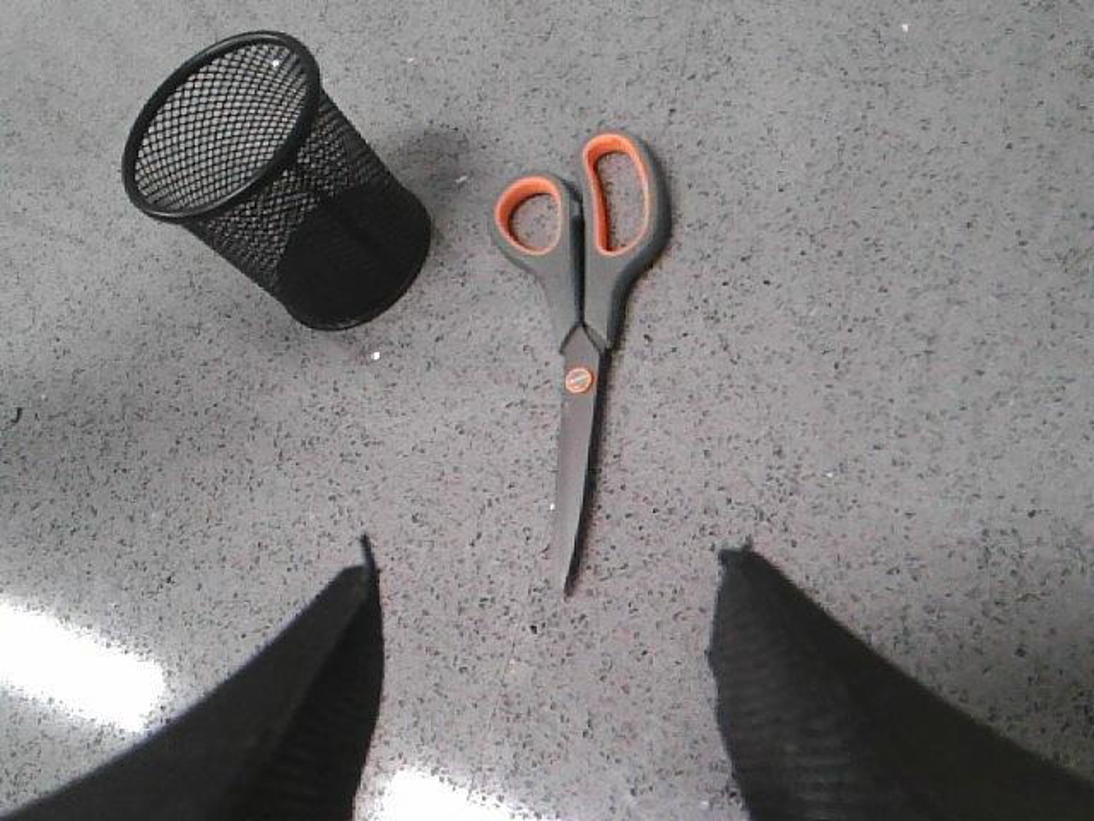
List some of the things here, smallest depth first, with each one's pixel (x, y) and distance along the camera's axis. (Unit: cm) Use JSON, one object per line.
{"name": "gray orange scissors", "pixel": [587, 283], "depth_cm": 33.7}
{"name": "black mesh pen holder", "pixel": [243, 147], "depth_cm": 36.6}

